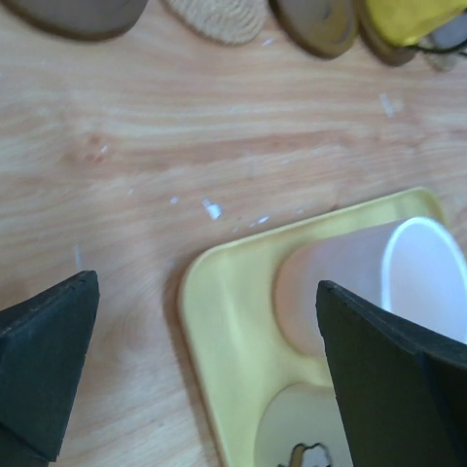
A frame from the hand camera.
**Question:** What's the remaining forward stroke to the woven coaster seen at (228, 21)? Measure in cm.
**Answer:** 22.3cm

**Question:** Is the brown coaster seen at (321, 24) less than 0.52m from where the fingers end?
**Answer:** yes

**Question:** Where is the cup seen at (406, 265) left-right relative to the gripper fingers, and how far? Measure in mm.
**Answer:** 131mm right

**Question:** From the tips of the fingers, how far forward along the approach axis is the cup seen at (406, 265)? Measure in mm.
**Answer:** 68mm

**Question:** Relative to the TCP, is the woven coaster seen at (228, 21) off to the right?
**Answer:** yes

